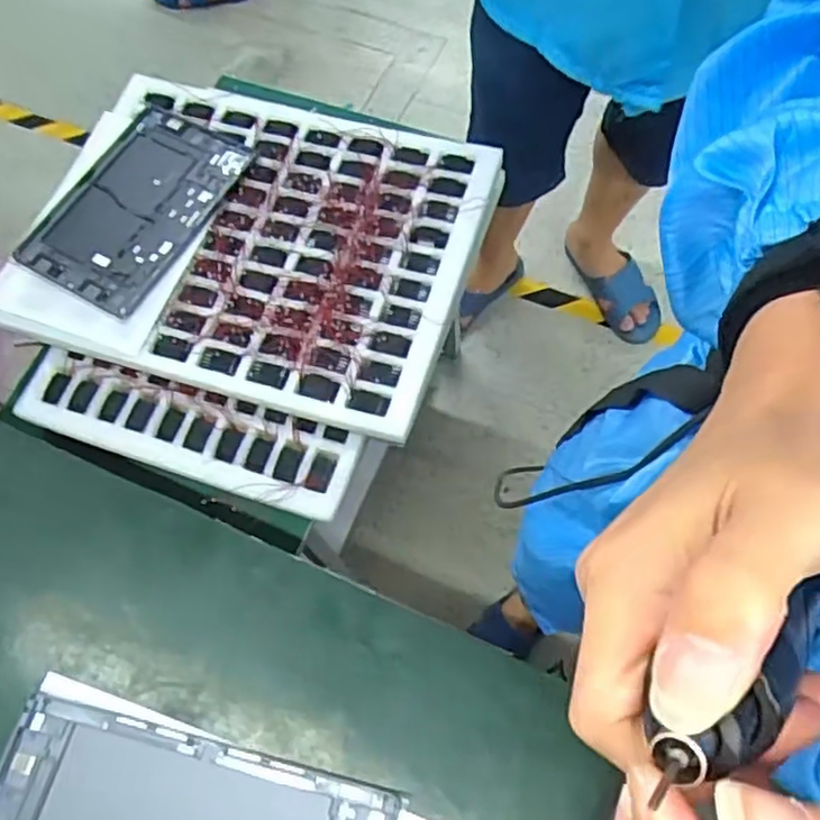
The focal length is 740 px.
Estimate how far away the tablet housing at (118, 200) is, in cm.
85.1
